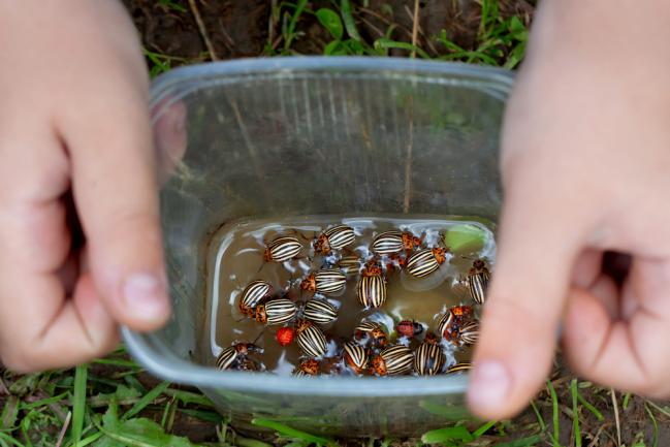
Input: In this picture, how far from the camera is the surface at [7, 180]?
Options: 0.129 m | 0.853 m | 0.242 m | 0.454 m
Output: 0.242 m
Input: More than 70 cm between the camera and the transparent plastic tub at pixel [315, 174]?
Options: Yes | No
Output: No
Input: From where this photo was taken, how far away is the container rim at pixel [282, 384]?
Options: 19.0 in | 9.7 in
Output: 9.7 in
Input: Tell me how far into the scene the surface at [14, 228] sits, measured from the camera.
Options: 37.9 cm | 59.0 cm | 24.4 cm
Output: 24.4 cm
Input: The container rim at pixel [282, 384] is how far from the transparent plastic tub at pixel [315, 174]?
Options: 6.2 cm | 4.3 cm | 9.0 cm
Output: 9.0 cm
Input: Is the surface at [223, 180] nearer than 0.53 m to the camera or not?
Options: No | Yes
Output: Yes
